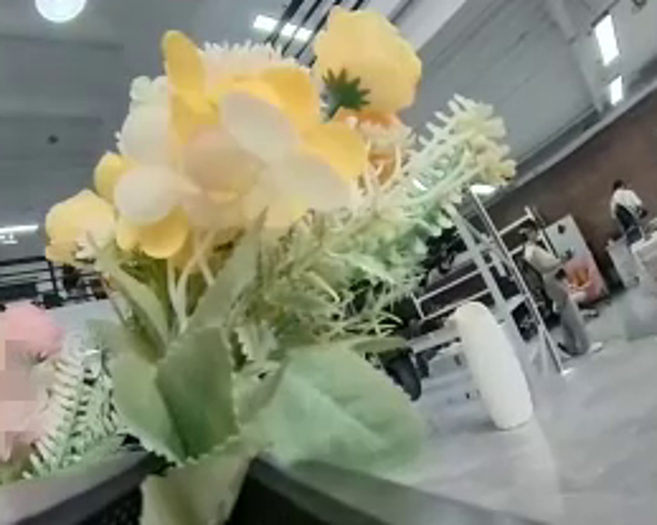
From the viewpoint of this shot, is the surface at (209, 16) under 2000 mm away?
no

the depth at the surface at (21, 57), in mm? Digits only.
3406

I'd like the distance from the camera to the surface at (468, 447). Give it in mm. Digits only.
559

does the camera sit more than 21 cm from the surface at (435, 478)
yes

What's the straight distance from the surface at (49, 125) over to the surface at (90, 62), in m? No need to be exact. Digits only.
1.23

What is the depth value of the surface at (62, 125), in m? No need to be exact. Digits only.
4.60

